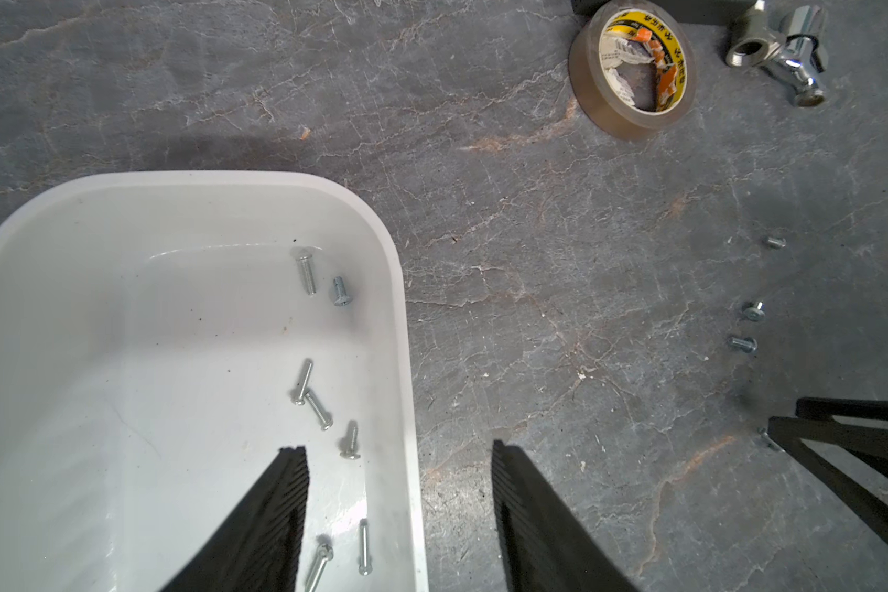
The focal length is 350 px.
[request] Operator question: is the slim screw located at 349,454 to the gripper's left in this view?
[reply] yes
[request] how far should the hand go to the side and up or down to be in front of the brown tape roll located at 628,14
[reply] right by 18.1 cm; up by 13.2 cm
[request] Is the slim screw located at 349,454 still farther away than 4.8 cm along the line the tool tip is pointing?
[reply] yes
